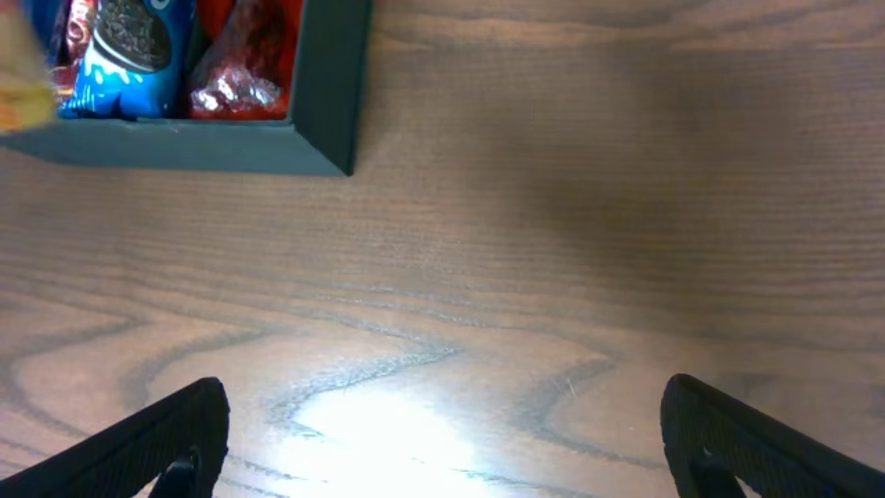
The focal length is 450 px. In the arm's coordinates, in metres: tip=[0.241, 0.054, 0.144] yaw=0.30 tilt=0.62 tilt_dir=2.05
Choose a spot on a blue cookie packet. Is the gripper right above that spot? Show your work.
Blue cookie packet: pixel (133, 60)
Spot straight below the gripper: (474, 360)
Gap right in the image ~ -0.161 m
Gap up in the image ~ 0.144 m
Image right, in the arm's axes = (cos(yaw), sin(yaw)) = (cos(0.30), sin(0.30)) = (0.955, 0.296)
Image up, in the arm's axes = (-sin(yaw), cos(yaw)) = (-0.296, 0.955)
Move = gap right * image right + gap up * image up = -0.161 * (0.955, 0.296) + 0.144 * (-0.296, 0.955) = (-0.196, 0.090) m
New position = tip + move = (0.241, 0.054) + (-0.196, 0.090) = (0.045, 0.144) m
Distance to move = sqrt((-0.196)**2 + 0.090**2) = 0.216 m
Lined up (within 0.02 m)? 0.216 >= 0.02, so no
